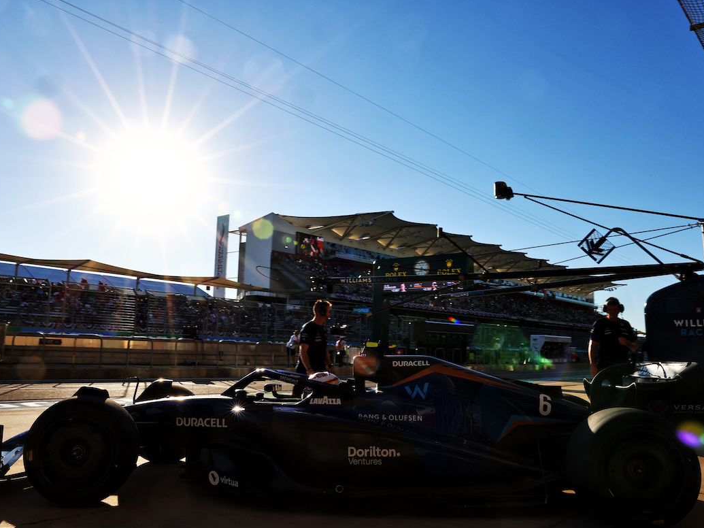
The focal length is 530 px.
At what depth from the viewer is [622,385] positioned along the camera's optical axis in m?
6.38

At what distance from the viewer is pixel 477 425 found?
415 cm

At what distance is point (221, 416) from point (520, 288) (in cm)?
1587

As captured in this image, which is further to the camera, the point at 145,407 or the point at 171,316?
the point at 171,316

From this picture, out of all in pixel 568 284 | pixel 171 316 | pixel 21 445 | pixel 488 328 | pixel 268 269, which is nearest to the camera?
pixel 21 445

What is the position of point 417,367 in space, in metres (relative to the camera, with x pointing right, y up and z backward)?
(0.55, -0.86, -4.39)

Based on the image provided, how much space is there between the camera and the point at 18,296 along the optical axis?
16119 mm

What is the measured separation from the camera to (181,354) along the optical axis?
1838 centimetres

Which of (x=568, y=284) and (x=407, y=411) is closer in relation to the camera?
(x=407, y=411)

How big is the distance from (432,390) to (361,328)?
24336 mm

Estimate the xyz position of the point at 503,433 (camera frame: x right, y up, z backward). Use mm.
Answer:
(1184, -1321, -4145)

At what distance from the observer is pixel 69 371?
48.8 ft

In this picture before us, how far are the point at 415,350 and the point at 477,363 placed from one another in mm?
7055

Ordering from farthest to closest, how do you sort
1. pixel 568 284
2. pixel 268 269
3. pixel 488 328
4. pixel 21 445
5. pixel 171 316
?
pixel 268 269
pixel 488 328
pixel 171 316
pixel 568 284
pixel 21 445

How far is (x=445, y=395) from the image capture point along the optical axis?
4.25 metres

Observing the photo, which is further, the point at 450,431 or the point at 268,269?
the point at 268,269

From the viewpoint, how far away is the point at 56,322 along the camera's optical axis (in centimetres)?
1666

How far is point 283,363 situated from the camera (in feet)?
73.3

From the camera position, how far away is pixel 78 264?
751 inches

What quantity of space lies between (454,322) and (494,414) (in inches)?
1351

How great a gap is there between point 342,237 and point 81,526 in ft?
163

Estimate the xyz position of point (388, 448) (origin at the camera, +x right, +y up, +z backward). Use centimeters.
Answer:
(27, -135, -387)

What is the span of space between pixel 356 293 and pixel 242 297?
34.4ft
